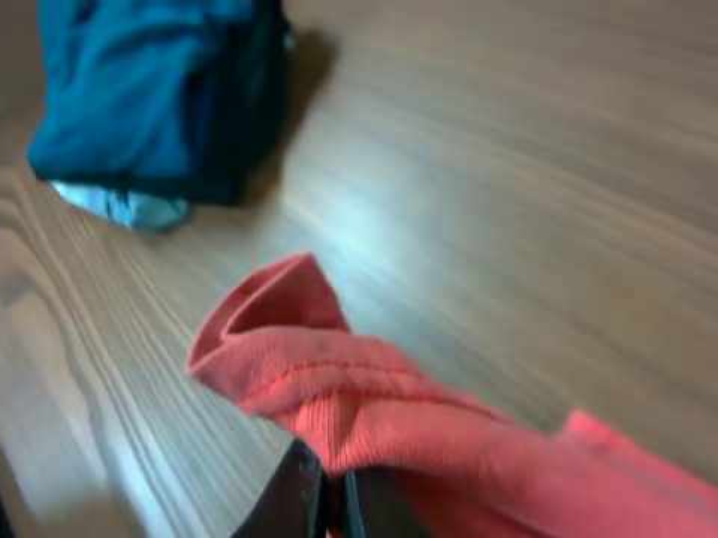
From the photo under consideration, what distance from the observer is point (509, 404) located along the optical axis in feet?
1.016

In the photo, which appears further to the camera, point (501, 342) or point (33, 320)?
point (33, 320)

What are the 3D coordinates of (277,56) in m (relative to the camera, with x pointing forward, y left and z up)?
(0.463, 0.079, 0.205)

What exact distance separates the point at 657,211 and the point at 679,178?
1.16 inches

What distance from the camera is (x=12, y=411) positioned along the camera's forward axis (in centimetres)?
44.0

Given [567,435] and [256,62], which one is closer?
[567,435]

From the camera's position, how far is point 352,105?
466 millimetres

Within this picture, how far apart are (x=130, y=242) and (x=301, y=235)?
0.194 metres

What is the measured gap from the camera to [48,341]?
1.522ft

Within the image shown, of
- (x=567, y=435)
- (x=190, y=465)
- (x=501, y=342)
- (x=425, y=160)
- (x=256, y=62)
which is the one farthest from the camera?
(x=256, y=62)

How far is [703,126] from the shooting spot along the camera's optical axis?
0.346 m

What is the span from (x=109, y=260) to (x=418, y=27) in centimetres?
38.9

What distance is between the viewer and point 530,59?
421 millimetres

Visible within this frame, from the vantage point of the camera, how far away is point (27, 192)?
0.584m

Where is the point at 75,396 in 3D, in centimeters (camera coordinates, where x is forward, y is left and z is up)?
(42.3, 25.4, -11.4)

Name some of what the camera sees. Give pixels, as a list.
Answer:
- red cloth (316, 380)

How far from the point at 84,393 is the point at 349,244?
0.890ft

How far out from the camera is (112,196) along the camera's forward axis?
0.458 meters
